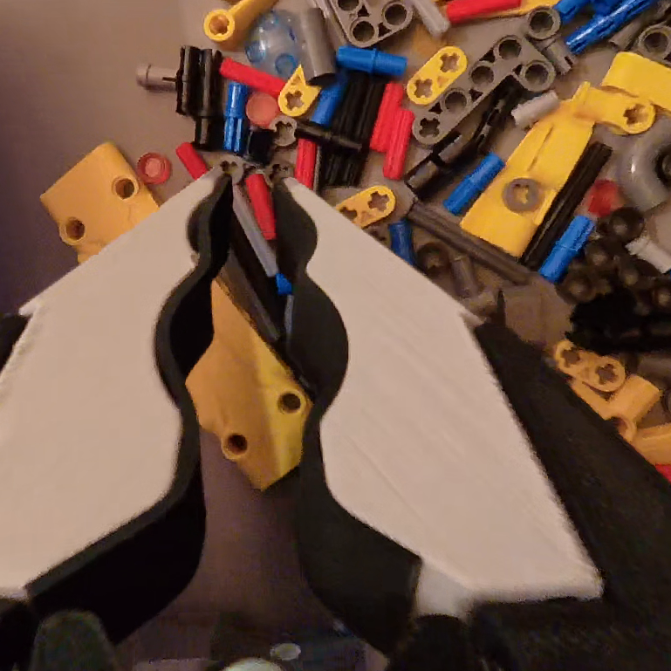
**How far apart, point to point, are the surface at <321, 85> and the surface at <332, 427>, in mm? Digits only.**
101

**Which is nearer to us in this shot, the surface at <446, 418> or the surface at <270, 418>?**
surface at <446, 418>

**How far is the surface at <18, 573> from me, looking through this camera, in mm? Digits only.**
65

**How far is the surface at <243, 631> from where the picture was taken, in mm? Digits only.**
179

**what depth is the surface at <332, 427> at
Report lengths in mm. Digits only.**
82

